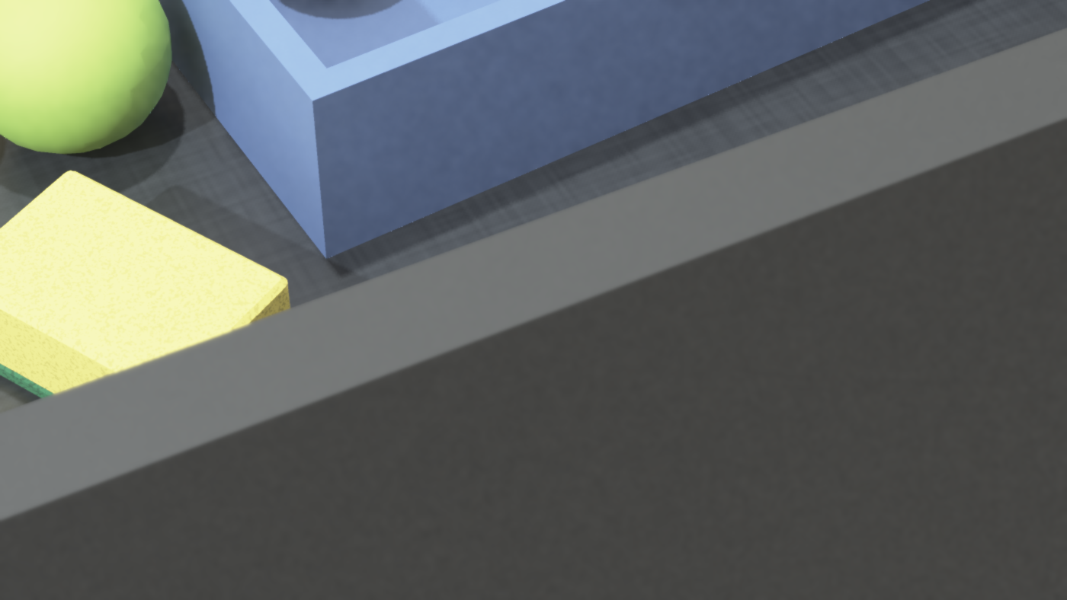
The straight-line distance between the point at (130, 130) and the sponge near (113, 287) is 0.10 m.
Relative to the camera, the sponge near (113, 287) sits at a depth of 0.71 m.
The scene depth at the point at (30, 311) is 0.70 m.
The range from the camera to the point at (629, 22) is 0.79 m.
The distance from the camera to the point at (533, 138) is 0.80 m.
Measured point to point, the point at (332, 100) and the point at (113, 327) are 0.10 m apart.
In this image, the depth of the point at (151, 71) is roughly 0.78 m.
The point at (533, 138) and the point at (30, 311) sit about 0.20 m from each other.
